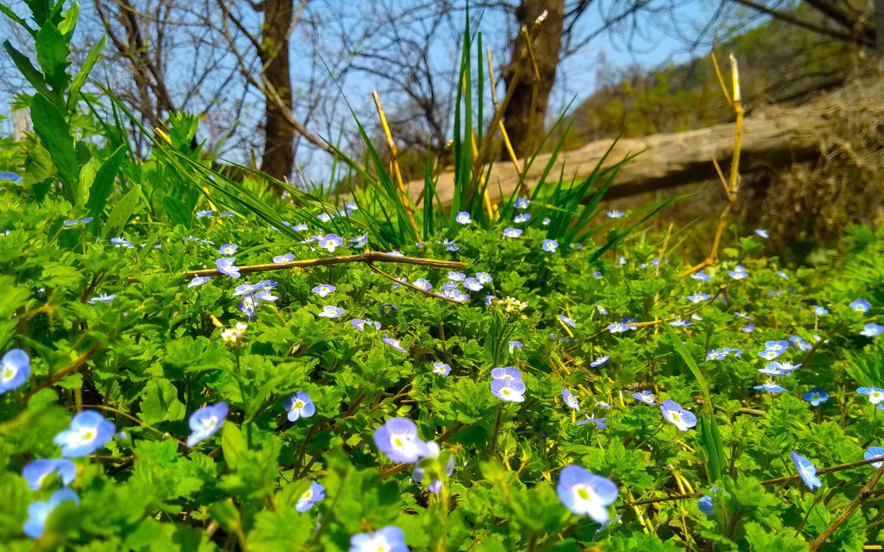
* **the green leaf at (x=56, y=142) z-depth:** 309 mm.
